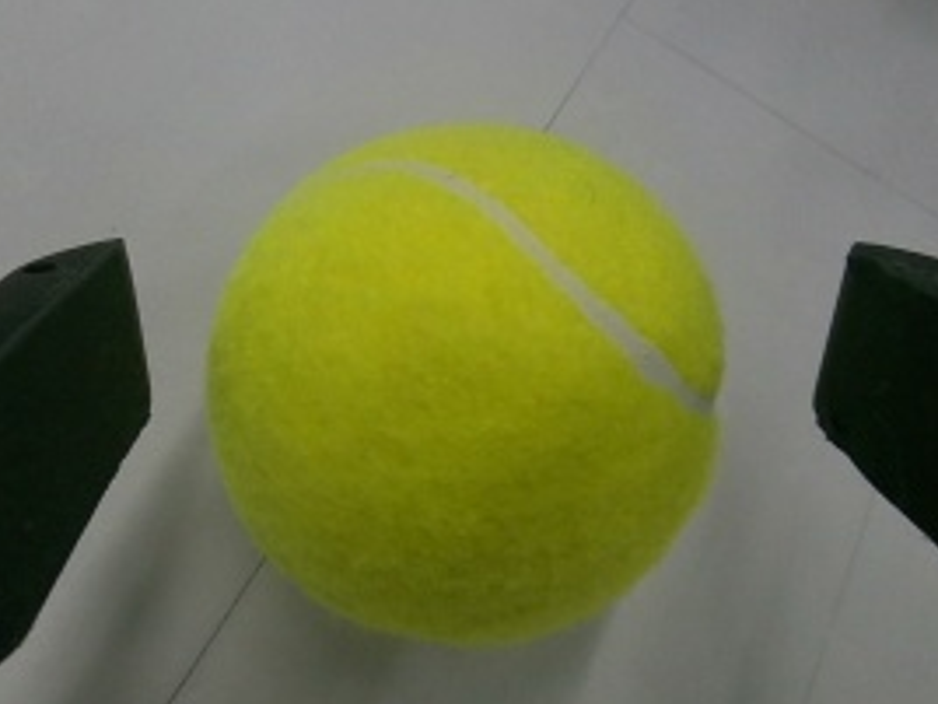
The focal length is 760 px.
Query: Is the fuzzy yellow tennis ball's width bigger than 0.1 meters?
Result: No
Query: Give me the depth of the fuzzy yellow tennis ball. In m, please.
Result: That's 0.070 meters.
